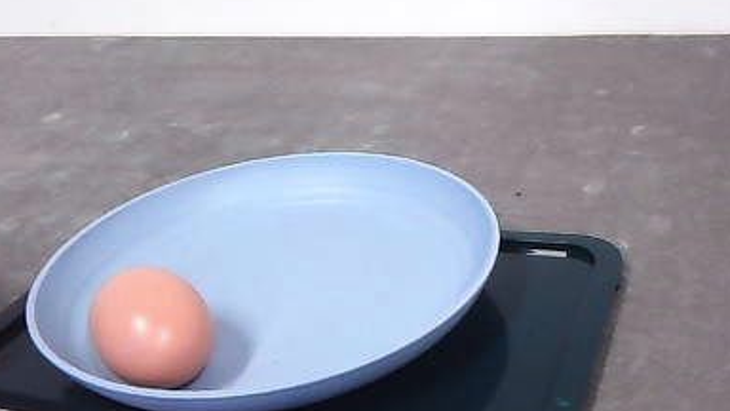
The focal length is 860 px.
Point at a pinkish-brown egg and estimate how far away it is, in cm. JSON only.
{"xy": [151, 320], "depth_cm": 31.8}
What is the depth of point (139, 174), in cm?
54.2
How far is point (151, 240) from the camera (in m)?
0.422
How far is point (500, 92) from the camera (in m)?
0.616
